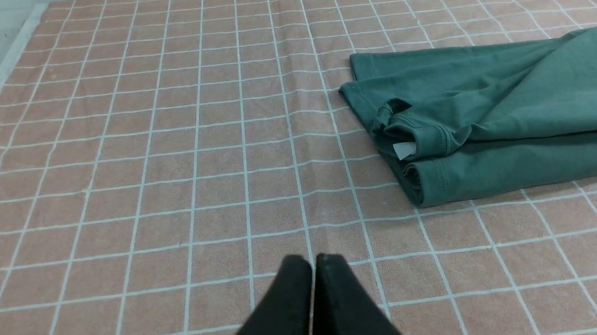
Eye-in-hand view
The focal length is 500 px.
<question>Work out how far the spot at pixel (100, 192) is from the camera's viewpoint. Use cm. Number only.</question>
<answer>45.8</answer>
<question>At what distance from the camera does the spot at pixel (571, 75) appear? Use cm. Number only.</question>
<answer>48.1</answer>
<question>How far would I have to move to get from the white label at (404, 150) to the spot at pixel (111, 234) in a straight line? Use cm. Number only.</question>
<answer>25.4</answer>
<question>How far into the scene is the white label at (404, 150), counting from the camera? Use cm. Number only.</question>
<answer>42.1</answer>
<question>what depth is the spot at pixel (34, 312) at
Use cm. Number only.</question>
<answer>37.3</answer>
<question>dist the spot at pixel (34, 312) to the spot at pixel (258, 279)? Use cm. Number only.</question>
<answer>16.4</answer>
